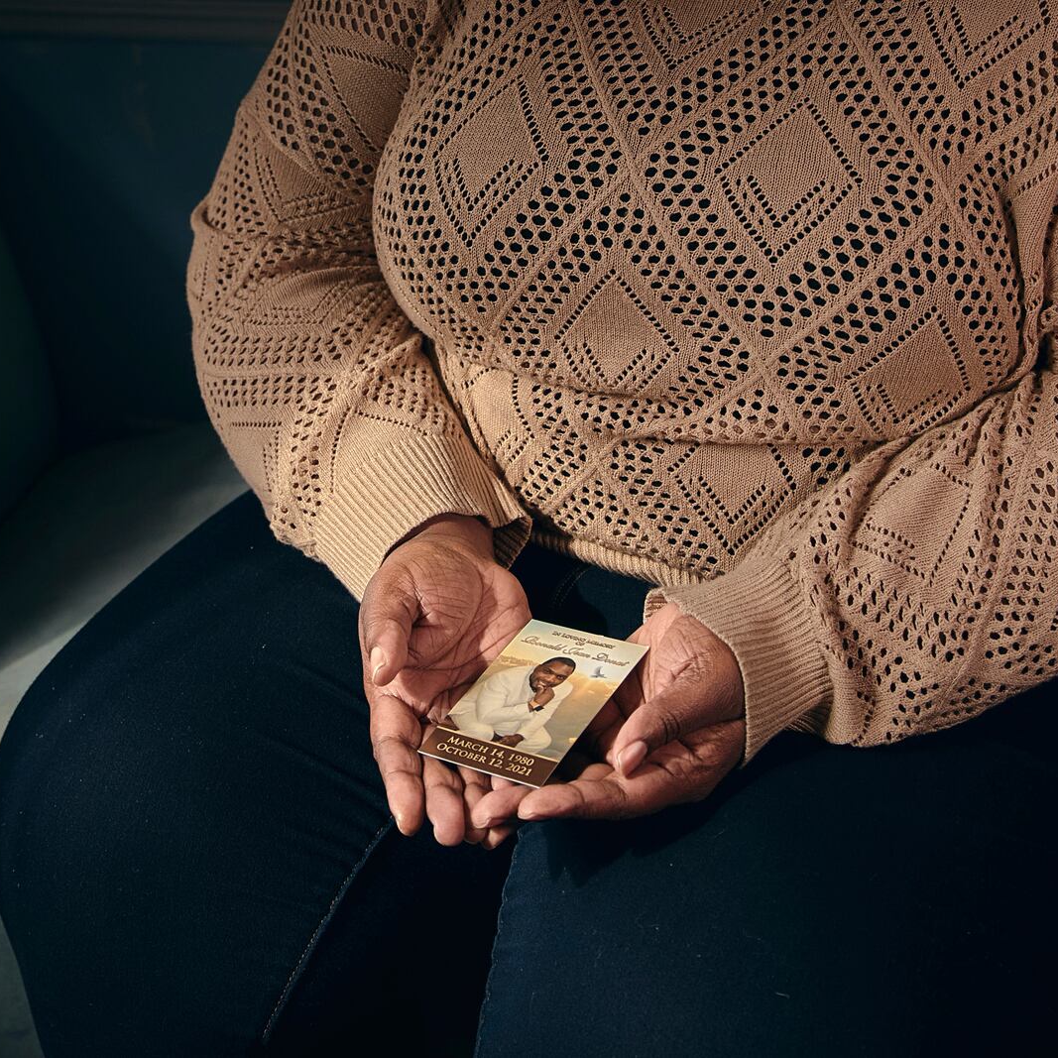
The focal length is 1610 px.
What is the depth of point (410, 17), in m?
0.76
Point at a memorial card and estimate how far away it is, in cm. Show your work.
Location: (532, 703)
Edges: (447, 762), (625, 640)
Size in pixels = sqrt((625 - 447)^2 + (762 - 640)^2) = 216 px
Physical size: about 9.5 cm
Distance = focal length * physical size / size in pixels = 1610 * 9.5 / 216 = 70.8 cm
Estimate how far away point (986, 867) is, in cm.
68.4
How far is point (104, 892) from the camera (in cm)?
73.1
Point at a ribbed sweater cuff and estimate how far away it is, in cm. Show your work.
Location: (412, 502)
Edges: (314, 527), (506, 484)
Size in pixels = sqrt((506 - 314)^2 + (527 - 484)^2) = 197 px
Physical size: about 9.7 cm
Distance = focal length * physical size / size in pixels = 1610 * 9.7 / 197 = 79.3 cm
